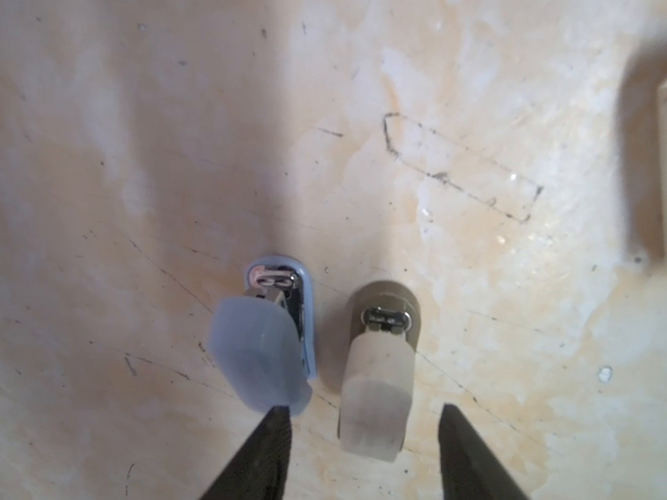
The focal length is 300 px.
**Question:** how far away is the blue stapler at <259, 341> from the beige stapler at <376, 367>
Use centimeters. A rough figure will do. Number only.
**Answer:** 4

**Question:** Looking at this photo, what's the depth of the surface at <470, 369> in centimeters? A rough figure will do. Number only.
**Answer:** 13

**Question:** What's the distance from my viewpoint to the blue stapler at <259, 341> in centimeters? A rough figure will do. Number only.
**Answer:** 10

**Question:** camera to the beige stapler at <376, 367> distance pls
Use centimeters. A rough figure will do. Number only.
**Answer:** 9

